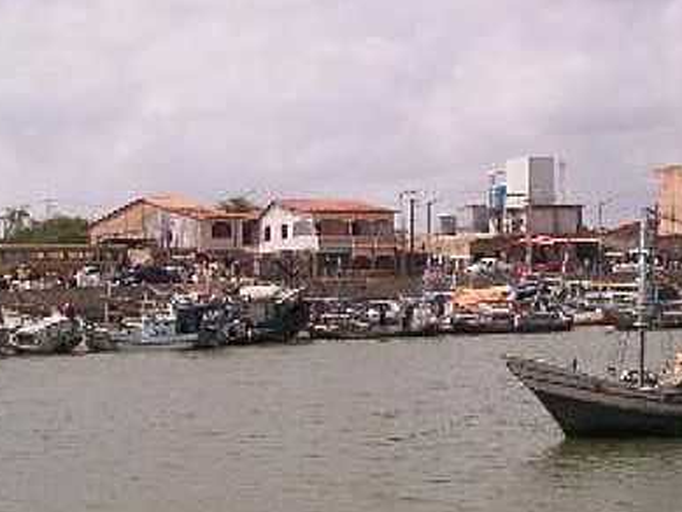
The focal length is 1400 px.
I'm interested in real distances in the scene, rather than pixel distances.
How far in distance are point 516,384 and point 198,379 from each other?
11642 mm

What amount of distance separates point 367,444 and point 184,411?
9.65 metres

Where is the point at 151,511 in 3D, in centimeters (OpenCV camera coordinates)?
(-306, 413, 2261)

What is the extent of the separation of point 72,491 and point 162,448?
18.7 feet

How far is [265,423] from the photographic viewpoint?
34627 millimetres

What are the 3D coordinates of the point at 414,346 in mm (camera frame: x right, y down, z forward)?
(3456, 4241, 65398)

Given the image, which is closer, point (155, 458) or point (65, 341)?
point (155, 458)

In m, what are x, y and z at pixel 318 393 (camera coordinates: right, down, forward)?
(-0.69, 4.19, 42.46)

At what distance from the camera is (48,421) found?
36992mm

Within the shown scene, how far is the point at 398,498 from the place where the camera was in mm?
23004

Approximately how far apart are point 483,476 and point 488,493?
197 centimetres

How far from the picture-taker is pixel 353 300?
8004 centimetres

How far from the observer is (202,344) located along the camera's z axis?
213 ft

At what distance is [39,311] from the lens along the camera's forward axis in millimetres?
72046

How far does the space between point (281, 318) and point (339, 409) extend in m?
31.0

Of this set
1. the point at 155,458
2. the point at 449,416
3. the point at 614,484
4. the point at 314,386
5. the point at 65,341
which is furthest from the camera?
the point at 65,341

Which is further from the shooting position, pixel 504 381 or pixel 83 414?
pixel 504 381

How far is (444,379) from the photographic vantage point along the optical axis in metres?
47.0

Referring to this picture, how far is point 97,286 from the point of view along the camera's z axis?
77588mm

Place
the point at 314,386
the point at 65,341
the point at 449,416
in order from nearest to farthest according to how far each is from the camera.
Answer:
1. the point at 449,416
2. the point at 314,386
3. the point at 65,341

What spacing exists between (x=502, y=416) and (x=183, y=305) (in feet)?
108

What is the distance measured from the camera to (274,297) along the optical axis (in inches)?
2709

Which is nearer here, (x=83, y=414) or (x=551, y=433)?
(x=551, y=433)
